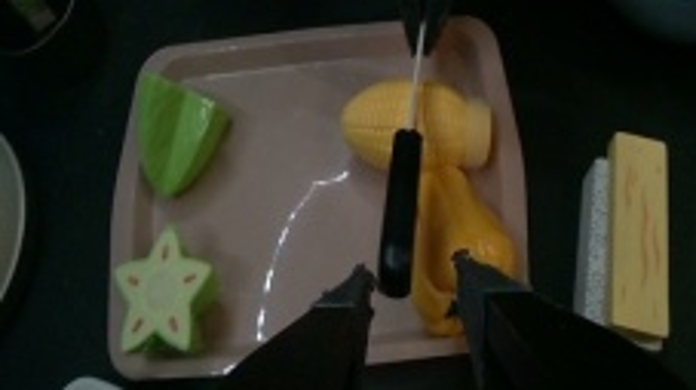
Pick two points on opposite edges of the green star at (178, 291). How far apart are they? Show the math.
Physical size ~ 4.3 cm
Edges: (121, 291), (216, 291)
Apparent size = 216 - 121 = 95 px
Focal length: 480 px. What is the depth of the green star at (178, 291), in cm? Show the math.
Distance from the camera = focal length * physical size / apparent size = 480 * 4.3 / 95 = 21.7 cm
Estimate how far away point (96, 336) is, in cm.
25.5
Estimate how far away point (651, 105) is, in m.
0.278
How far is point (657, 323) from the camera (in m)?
0.215
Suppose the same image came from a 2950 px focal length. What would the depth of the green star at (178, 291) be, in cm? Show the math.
Distance from the camera = focal length * physical size / apparent size = 2950 * 4.3 / 95 = 133.5 cm
